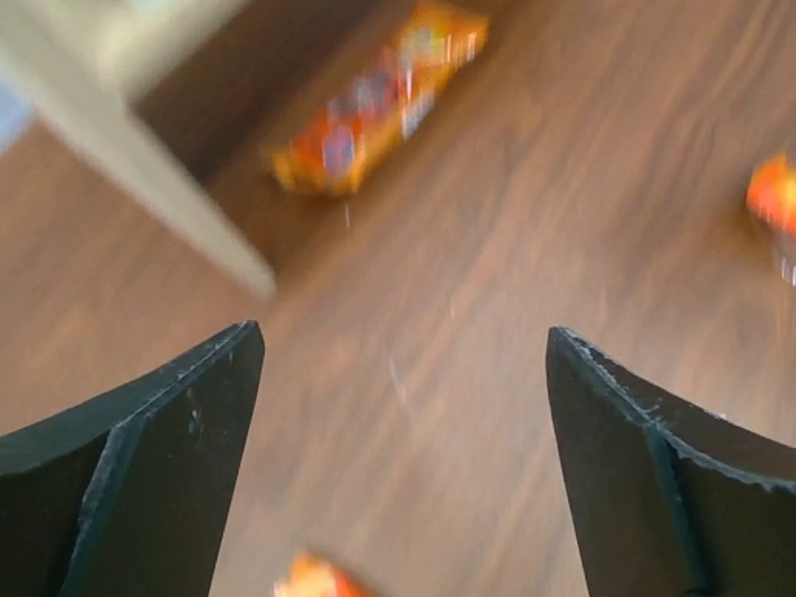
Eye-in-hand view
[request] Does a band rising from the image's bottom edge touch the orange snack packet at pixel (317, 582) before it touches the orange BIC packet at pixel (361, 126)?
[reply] Yes
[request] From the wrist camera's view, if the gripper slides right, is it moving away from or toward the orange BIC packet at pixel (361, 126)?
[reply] Away from
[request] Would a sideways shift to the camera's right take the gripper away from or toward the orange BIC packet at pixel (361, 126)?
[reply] Away from
